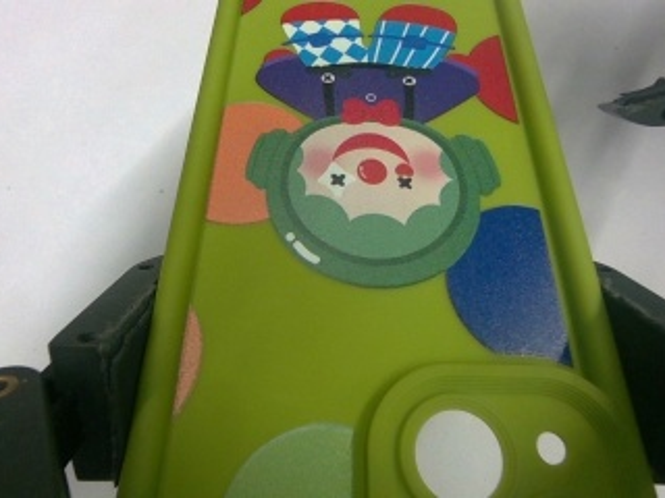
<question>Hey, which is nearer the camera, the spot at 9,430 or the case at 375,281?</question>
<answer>the spot at 9,430</answer>
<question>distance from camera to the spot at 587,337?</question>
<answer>6.9 cm</answer>
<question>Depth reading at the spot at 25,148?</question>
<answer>18.5 cm</answer>
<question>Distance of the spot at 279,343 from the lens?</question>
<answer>6.9 cm</answer>
